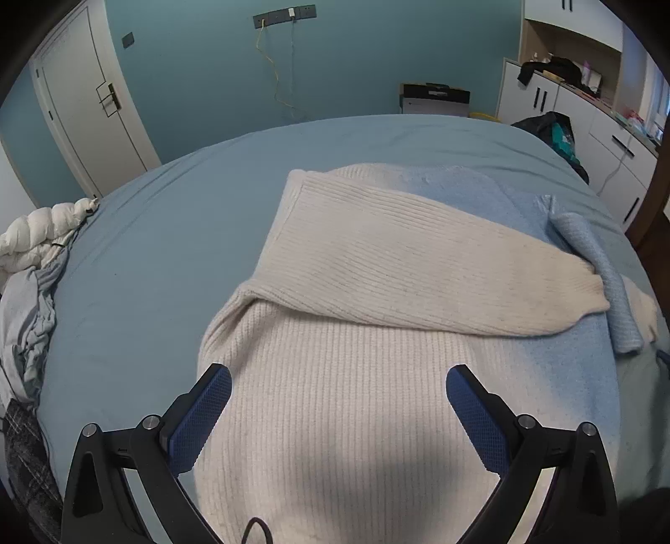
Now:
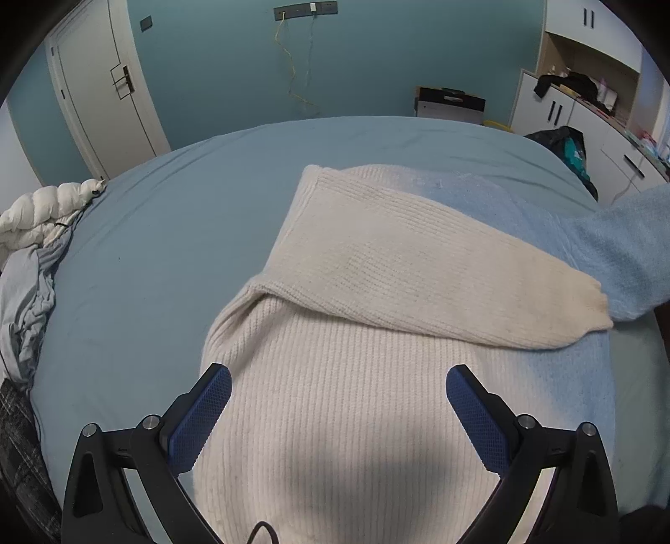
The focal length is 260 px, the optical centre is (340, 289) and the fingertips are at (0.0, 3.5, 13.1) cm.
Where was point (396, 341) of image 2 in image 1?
[386, 337]
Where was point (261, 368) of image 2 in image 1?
[255, 370]
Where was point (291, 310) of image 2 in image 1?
[281, 312]
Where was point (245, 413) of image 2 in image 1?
[242, 415]
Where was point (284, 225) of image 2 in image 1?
[271, 230]
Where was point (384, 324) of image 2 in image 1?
[374, 320]
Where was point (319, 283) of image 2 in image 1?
[307, 284]
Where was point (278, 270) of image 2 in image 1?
[267, 274]
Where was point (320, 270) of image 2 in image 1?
[308, 272]
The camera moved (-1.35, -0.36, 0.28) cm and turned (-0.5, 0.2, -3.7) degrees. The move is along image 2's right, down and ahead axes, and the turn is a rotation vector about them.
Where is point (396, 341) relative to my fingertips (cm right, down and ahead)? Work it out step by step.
Match in image 1: (386, 337)
Lens distortion: small
Corrected for the turn = (386, 337) rotated by (0.5, -0.2, 3.7) degrees = (382, 337)
Disparity in x = 382 - 396 = -14 px
Pixels from centre = 382 - 340 = 42 px
Depth = (focal length · move right - pixels from centre · move ahead) / disparity = (260 · (-1.35) - 42 · 0.28) / (-14) = (-351 - 11.76) / (-14) = -362.76 / (-14) = 25.9 cm
Right of the camera ≈ 5.7 cm
Down from the camera ≈ 5.3 cm
From the fingertips = (right, down, depth) - fingertips = (5.7, 5.3, 25.9) - (0.0, 3.5, 13.1) = (5.7, 1.8, 12.8) cm
Between the fingers? no
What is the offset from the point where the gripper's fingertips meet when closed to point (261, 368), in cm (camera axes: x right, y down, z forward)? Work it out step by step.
Match in image 1: (255, 370)
Lens distortion: too large to triangulate
Estimated depth ≈ 24.7 cm
Right of the camera ≈ -8.1 cm
Down from the camera ≈ 7.9 cm
From the fingertips = (right, down, depth) - fingertips = (-8.1, 7.9, 24.7) - (0.0, 3.5, 13.1) = (-8.1, 4.4, 11.6) cm
Between the fingers? no
